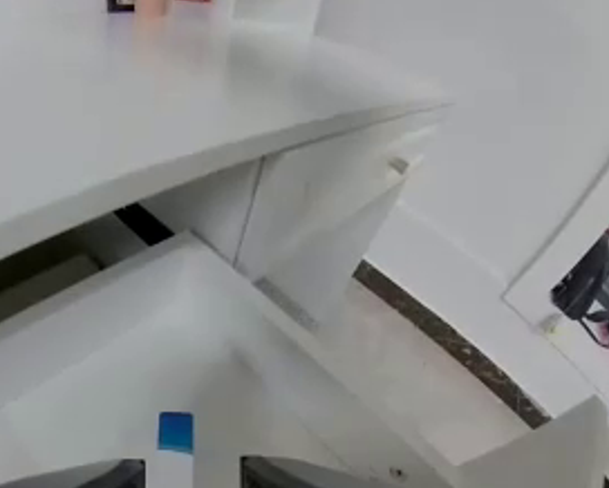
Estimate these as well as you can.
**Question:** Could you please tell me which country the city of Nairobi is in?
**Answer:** Nairobi is in Kenya.

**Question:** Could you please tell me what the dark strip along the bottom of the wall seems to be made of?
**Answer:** Marble or similar stone

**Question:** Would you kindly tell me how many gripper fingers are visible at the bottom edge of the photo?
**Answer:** There are two gripper fingers visible at the bottom edge.

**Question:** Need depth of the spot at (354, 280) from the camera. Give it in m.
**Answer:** 1.363 m

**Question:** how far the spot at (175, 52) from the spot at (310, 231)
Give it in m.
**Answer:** 0.247 m

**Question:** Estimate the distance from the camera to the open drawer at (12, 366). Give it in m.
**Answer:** 0.169 m

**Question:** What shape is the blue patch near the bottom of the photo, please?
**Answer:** The blue patch is roughly rectangular.

